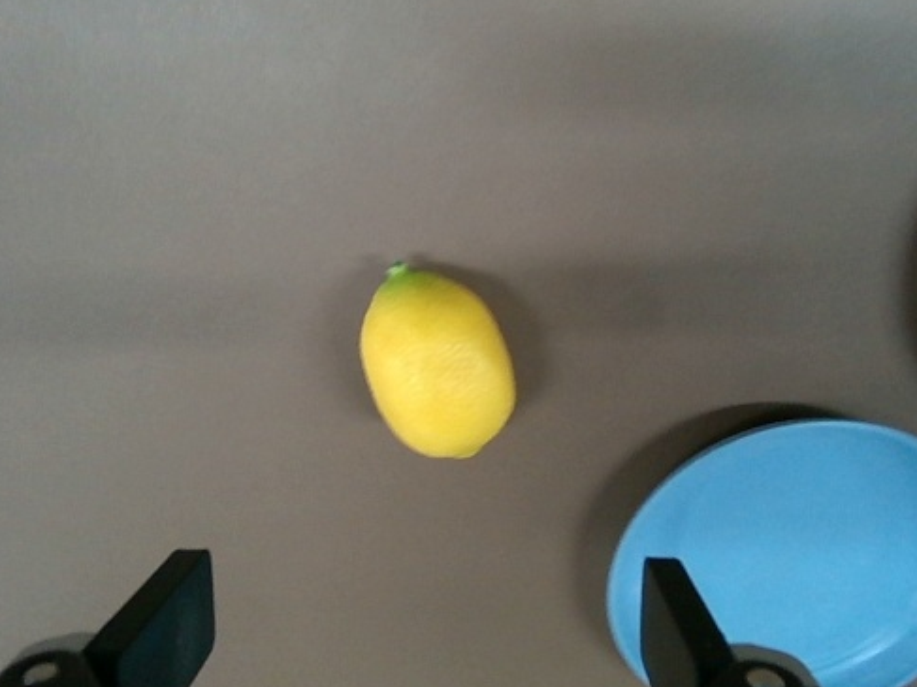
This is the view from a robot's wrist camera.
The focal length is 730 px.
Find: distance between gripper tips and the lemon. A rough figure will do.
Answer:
Estimated at 15 cm.
